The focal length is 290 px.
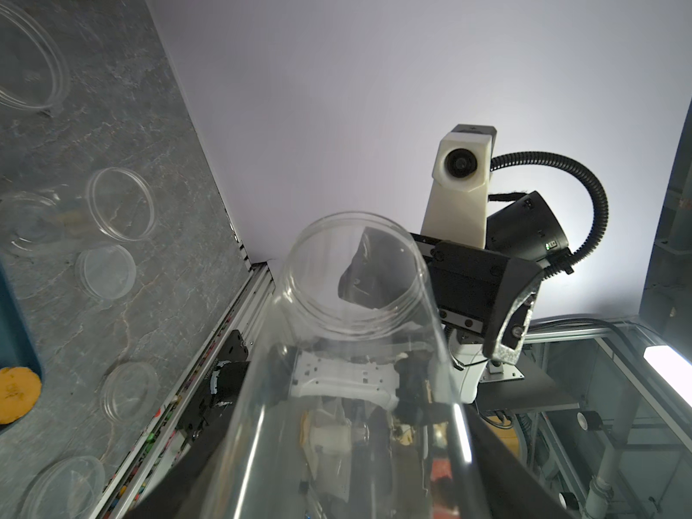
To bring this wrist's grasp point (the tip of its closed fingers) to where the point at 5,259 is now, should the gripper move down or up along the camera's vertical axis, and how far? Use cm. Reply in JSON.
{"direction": "up", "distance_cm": 4.9}

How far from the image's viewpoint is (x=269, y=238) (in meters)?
0.731

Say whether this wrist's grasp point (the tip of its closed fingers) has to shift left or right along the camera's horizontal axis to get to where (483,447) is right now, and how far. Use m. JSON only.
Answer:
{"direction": "right", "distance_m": 0.037}

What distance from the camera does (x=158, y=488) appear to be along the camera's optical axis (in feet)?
0.203

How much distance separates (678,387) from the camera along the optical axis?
1.899 feet

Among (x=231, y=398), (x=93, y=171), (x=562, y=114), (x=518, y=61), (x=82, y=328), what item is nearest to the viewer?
(x=82, y=328)

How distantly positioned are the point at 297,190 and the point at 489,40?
448mm

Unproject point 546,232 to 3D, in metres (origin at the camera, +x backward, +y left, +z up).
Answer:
(-0.233, -0.159, 0.020)

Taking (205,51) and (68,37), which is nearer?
(68,37)

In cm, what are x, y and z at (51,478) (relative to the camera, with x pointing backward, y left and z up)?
(-27.1, 27.7, -19.3)

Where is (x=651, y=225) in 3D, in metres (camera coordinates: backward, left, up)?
(-0.646, -0.667, 0.069)

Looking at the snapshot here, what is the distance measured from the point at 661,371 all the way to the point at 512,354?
0.702 meters

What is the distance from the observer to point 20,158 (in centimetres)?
27.2

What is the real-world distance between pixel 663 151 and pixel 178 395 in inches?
37.95

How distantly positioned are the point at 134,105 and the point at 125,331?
29.8 cm

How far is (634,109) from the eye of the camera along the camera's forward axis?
21.50 inches

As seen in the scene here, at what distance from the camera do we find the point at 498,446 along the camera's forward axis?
7.6 centimetres

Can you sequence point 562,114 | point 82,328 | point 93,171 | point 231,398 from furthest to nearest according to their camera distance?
point 562,114 > point 231,398 > point 93,171 > point 82,328

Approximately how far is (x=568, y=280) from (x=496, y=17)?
1.835 ft

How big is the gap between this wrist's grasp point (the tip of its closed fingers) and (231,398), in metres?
0.471

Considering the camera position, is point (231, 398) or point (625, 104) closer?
point (231, 398)

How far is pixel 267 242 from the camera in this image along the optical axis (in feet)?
2.413

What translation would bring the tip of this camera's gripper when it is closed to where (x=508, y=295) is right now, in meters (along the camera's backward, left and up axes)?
(-0.081, -0.099, 0.029)

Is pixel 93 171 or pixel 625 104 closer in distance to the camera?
pixel 93 171

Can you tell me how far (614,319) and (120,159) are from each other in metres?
1.080

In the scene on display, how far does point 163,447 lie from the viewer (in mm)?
397

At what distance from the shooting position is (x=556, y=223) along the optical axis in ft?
0.759
